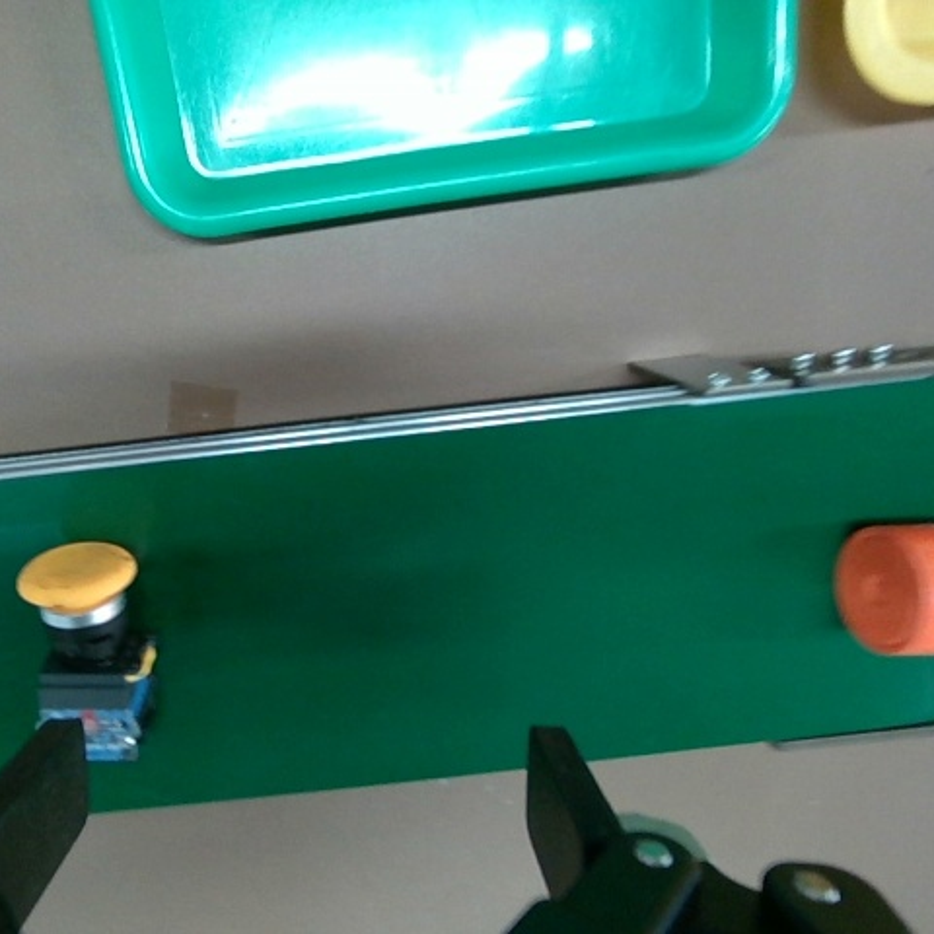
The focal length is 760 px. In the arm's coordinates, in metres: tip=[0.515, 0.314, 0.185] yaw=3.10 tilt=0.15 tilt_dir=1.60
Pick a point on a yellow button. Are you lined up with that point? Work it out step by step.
Yellow button: at (74, 578)
Going straight down, the gripper lands at: (326, 545)
Error right in the picture ≈ -0.087 m
Error up in the picture ≈ -0.004 m
Picture right, in the arm's axes = (cos(yaw), sin(yaw)) = (cos(3.10), sin(3.10)) = (-0.999, 0.042)
Picture up, in the arm's axes = (-sin(yaw), cos(yaw)) = (-0.042, -0.999)
Move = error right × picture right + error up × picture up = -0.087 × (-0.999, 0.042) + (-0.004) × (-0.042, -0.999) = (0.087, 0.000) m
Goal = tip + move = (0.515, 0.314) + (0.087, 0.000) = (0.602, 0.314) m
Length of the move = √(0.087² + 0.000²) = 0.087 m
Lined up (within 0.02 m)? 0.087 ≥ 0.02, so no
